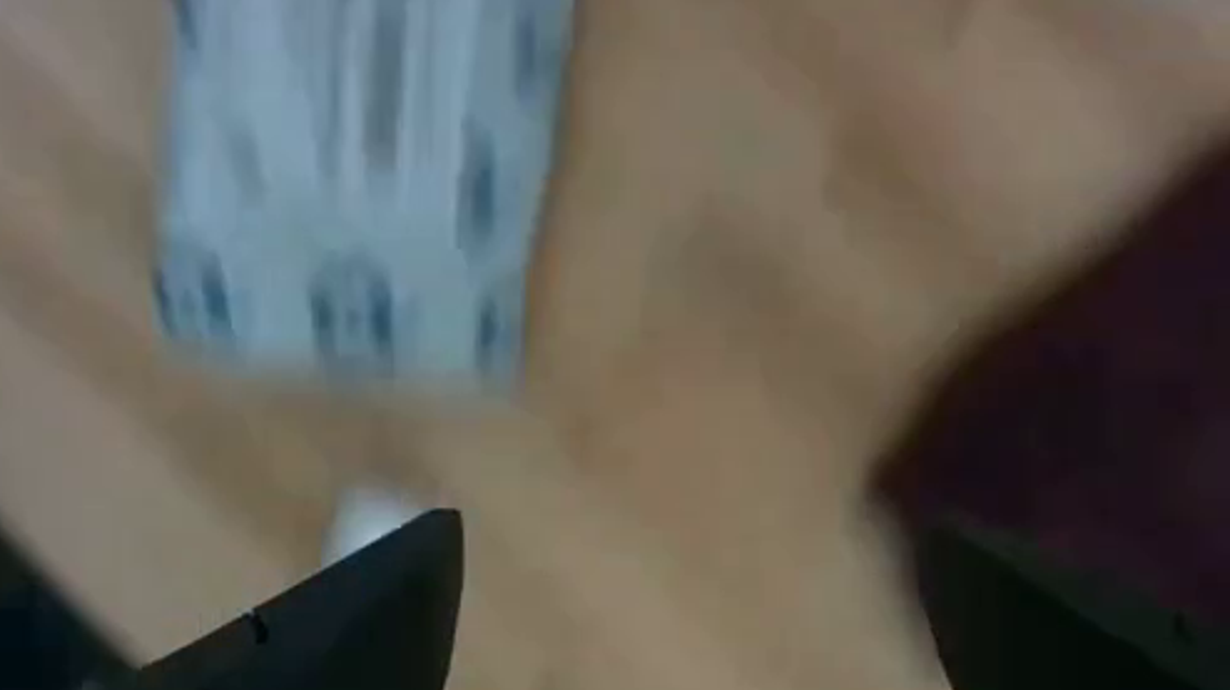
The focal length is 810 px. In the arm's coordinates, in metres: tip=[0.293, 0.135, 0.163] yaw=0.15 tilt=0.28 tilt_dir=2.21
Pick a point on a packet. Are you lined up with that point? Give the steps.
Packet: pixel (364, 143)
Spot straight below the gripper: (738, 420)
Offset right in the image: about -0.105 m
Offset up in the image: about 0.083 m
Image right, in the arm's axes = (cos(yaw), sin(yaw)) = (cos(0.15), sin(0.15)) = (0.989, 0.149)
Image up, in the arm's axes = (-sin(yaw), cos(yaw)) = (-0.149, 0.989)
Move = offset right * image right + offset up * image up = -0.105 * (0.989, 0.149) + 0.083 * (-0.149, 0.989) = (-0.116, 0.066) m
Target = tip + move = (0.293, 0.135) + (-0.116, 0.066) = (0.177, 0.201) m
Length of the move = sqrt((-0.116)^2 + 0.066^2) = 0.133 m
Lined up (within 0.02 m)? 0.133 >= 0.02, so no
